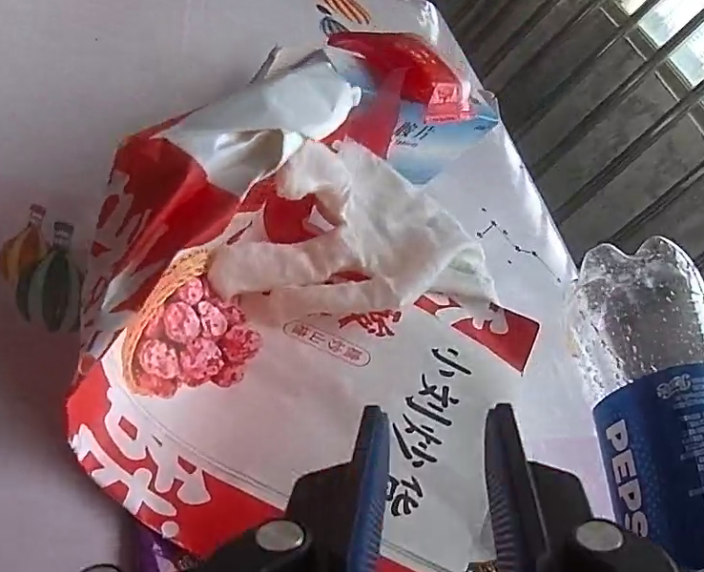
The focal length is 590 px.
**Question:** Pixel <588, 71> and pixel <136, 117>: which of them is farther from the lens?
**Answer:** Pixel <588, 71>.

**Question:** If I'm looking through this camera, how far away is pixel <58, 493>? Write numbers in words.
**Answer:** Sixteen centimetres.

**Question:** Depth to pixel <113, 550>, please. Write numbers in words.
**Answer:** Sixteen centimetres.

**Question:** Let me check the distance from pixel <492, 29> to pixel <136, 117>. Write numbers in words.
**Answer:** One hundred fifty-five centimetres.

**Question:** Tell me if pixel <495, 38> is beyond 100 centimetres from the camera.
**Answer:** Yes.

